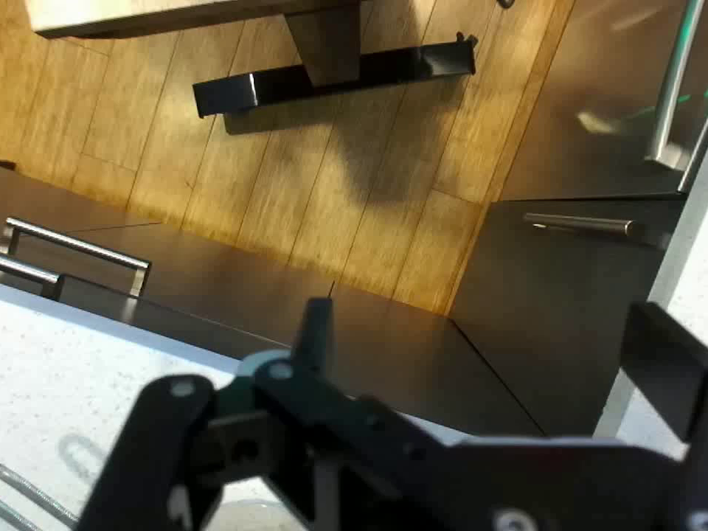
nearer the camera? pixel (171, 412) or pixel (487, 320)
Pixel (171, 412).
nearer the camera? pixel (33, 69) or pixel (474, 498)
Pixel (474, 498).
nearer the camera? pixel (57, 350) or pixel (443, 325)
Pixel (57, 350).
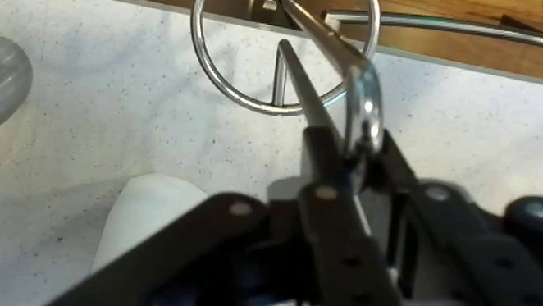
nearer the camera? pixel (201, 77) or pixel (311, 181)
Pixel (311, 181).
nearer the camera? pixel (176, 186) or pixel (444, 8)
Pixel (176, 186).
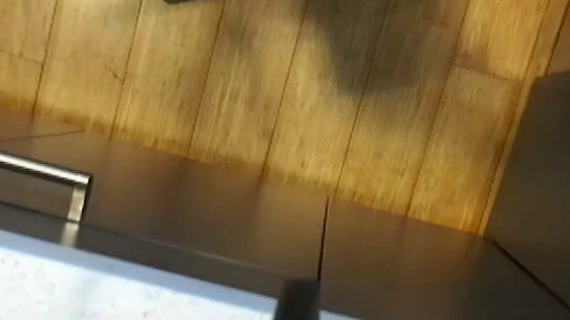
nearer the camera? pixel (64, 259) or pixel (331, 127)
Pixel (64, 259).
